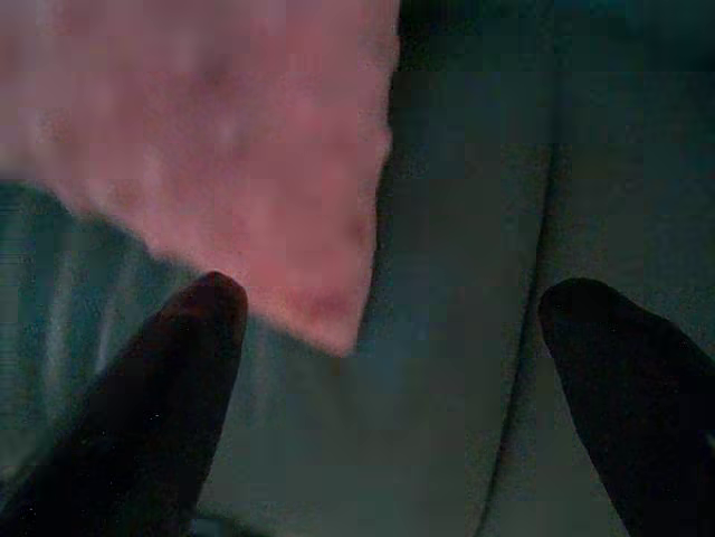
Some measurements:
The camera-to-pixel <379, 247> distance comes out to 17.6 centimetres.
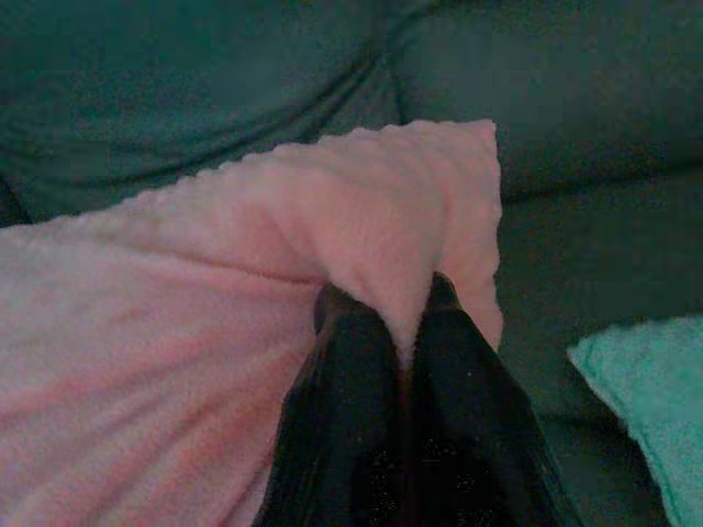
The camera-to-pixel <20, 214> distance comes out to 56.2 centimetres.
